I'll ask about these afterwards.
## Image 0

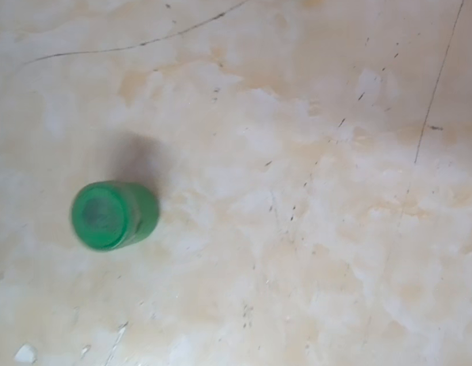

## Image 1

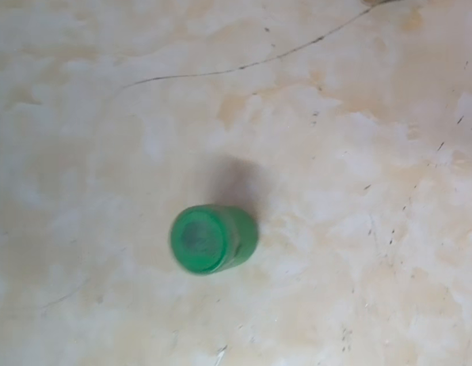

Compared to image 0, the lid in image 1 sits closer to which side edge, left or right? Right
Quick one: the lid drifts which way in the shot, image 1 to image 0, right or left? Left
